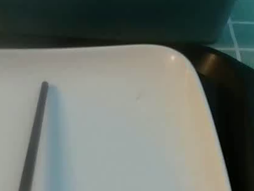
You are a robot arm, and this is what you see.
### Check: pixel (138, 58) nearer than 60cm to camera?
Yes.

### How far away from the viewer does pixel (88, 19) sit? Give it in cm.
About 40.1cm.

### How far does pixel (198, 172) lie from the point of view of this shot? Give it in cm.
About 29.8cm.

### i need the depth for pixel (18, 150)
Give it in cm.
About 31.3cm.

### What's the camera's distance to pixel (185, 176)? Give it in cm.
About 29.7cm.

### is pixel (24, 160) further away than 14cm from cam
Yes.

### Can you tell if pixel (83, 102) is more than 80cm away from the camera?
No.

